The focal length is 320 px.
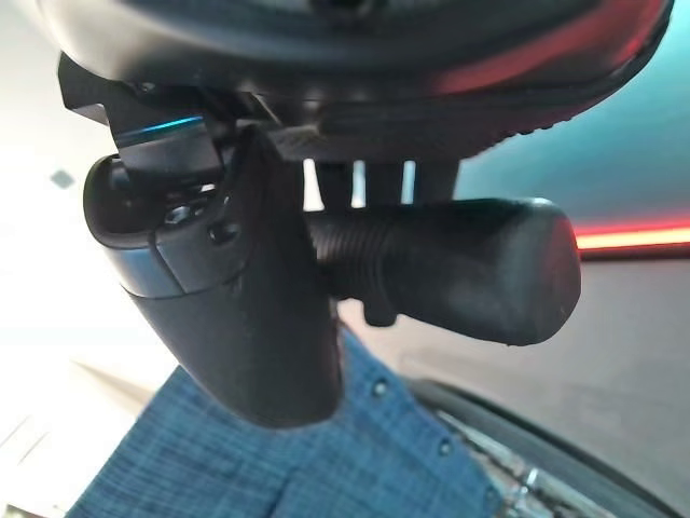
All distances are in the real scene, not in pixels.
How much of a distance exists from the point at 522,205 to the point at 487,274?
1.8 centimetres

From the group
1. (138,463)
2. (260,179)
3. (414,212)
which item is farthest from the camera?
(138,463)

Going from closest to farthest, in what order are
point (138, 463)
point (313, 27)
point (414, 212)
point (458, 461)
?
point (313, 27) → point (414, 212) → point (138, 463) → point (458, 461)

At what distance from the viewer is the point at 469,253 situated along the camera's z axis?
2.96 inches

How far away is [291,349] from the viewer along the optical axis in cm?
7.8

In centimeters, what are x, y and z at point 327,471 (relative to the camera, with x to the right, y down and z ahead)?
(-1.0, 11.4, 18.4)

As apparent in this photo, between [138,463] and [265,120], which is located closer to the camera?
[265,120]

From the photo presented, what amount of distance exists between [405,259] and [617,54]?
0.172 feet

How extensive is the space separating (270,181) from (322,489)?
0.593ft

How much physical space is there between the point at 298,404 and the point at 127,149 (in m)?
0.068

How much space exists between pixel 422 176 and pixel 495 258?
4.2 cm

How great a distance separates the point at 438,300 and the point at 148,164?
6.7 centimetres

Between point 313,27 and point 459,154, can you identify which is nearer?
point 313,27

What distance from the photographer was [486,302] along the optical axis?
7.5cm

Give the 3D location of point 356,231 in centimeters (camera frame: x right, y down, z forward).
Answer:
(0.3, -1.1, 9.5)

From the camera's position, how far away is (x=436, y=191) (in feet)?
0.354

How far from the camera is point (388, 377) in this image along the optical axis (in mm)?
225

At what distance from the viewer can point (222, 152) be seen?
60mm

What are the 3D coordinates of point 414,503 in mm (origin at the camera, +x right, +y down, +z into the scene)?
(48, 161, 225)

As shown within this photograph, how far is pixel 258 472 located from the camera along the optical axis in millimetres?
174

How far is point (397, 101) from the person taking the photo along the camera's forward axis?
0.055 m

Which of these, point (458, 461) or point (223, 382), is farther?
point (458, 461)

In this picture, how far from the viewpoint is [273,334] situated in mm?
73
